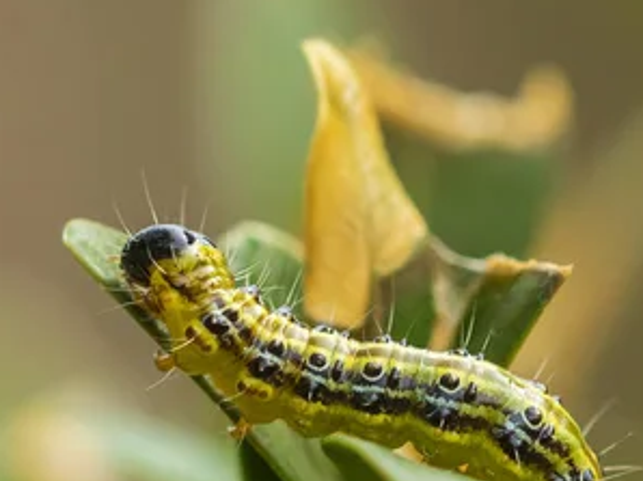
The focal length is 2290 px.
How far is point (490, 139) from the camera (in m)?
0.12
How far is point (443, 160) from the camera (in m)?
0.12
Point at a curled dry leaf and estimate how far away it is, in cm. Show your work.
Pixel: (350, 197)
Edges: (339, 50), (359, 324)
Size in pixels = √((359 − 339)² + (324 − 50)²) = 275 px
Actual size ≈ 1.1 cm
Distance = focal length × actual size ÷ size in pixels = 2290 × 1.1 ÷ 275 = 9.2 cm
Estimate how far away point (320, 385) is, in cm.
8.9
